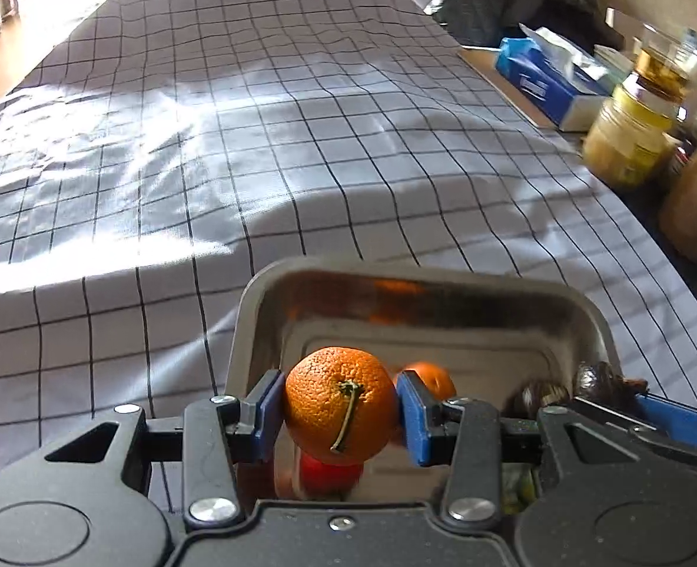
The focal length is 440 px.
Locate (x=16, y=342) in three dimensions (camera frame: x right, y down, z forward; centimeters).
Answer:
(-23.2, 4.2, 24.1)

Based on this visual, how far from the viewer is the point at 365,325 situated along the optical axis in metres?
0.285

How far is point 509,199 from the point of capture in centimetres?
38.2

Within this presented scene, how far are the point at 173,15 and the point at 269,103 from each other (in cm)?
30.8

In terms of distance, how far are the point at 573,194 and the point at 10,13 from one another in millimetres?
4404

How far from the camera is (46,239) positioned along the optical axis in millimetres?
297

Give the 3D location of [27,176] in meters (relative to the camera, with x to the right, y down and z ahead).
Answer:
(-0.313, -0.103, 0.337)

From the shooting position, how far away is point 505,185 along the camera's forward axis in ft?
1.279

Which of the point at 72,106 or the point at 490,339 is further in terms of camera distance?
the point at 72,106

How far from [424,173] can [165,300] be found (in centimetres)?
23.5

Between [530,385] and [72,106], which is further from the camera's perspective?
[72,106]

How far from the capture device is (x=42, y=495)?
0.054m

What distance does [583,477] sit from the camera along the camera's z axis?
0.207ft

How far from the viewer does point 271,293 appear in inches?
10.31

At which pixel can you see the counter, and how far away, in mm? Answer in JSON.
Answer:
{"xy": [281, 141], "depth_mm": 376}

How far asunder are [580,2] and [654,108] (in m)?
0.634

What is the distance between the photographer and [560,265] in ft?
1.128

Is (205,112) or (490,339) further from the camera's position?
(205,112)
